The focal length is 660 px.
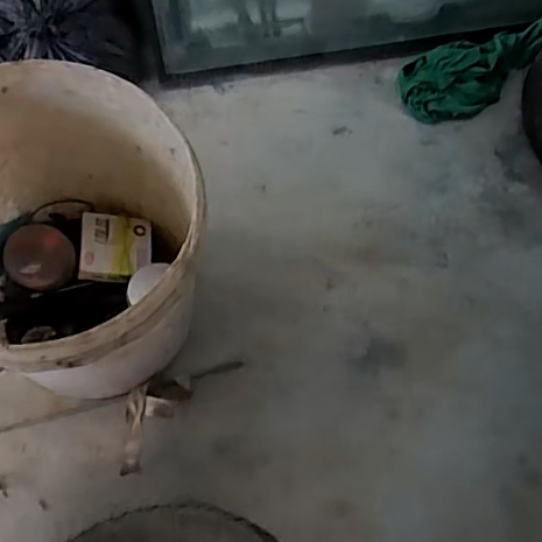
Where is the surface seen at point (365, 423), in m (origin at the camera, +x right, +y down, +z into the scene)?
(0.130, 0.210, 0.915)

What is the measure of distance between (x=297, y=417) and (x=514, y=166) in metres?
0.531

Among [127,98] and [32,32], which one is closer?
[127,98]

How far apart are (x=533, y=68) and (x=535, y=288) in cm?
38.2

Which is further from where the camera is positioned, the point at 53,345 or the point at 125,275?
the point at 125,275

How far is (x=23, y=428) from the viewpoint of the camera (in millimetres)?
885

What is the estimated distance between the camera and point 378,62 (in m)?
1.117

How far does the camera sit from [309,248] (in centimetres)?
99.8

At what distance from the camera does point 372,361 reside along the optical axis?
0.936 meters

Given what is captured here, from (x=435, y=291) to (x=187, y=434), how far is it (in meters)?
0.406

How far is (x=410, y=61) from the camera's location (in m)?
1.101

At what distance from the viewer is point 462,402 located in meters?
0.925

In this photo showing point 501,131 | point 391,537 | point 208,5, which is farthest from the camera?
point 208,5

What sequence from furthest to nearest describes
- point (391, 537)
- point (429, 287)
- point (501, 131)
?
point (501, 131)
point (429, 287)
point (391, 537)

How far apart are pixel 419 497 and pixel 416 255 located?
0.342 meters

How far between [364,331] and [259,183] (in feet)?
0.935

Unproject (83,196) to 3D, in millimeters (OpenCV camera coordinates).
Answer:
(-265, -105, 918)

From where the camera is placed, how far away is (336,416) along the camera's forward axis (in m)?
0.912

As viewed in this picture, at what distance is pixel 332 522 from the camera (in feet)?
2.815

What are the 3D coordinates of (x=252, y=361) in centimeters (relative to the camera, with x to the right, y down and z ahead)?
(-2.6, 12.6, 92.0)

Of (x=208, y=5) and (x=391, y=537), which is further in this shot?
(x=208, y=5)

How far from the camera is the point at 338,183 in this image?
1036 mm

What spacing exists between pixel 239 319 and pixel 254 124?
336 millimetres
